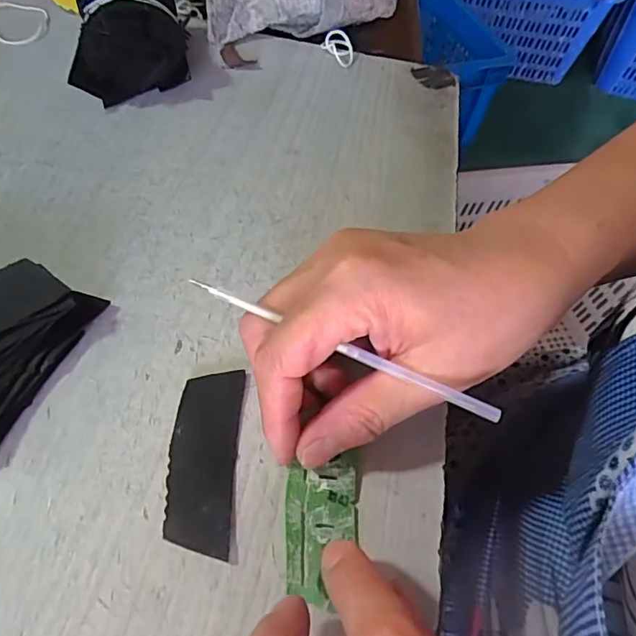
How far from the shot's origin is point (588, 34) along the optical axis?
1.616 metres

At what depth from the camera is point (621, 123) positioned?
5.828 ft

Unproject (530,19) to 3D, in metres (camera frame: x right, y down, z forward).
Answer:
(0.645, -0.910, 1.594)

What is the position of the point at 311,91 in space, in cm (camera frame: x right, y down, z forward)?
(-0.5, -15.9, 36.2)

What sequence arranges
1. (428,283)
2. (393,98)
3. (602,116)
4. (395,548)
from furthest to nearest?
1. (602,116)
2. (393,98)
3. (395,548)
4. (428,283)

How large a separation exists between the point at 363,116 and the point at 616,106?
1.786 metres

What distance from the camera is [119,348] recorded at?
9.45 inches

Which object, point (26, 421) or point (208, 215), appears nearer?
point (26, 421)

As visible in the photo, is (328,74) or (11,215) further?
(328,74)

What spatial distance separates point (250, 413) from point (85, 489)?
2.78 inches

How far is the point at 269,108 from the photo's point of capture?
1.140 ft

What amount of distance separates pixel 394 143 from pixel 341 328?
0.653 ft

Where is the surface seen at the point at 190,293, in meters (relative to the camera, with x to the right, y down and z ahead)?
(-0.064, -0.012, 0.259)

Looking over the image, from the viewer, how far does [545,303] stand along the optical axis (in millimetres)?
201

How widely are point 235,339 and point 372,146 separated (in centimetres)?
16.6

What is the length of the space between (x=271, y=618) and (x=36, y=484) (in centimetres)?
10.9

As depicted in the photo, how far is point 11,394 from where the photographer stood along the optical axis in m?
0.215

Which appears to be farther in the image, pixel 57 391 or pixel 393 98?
pixel 393 98

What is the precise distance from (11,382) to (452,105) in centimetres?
32.1

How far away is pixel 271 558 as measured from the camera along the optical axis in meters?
0.201

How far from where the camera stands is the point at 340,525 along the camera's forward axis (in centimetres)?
20.8

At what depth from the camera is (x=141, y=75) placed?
328 mm

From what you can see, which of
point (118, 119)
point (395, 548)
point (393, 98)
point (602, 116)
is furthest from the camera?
point (602, 116)
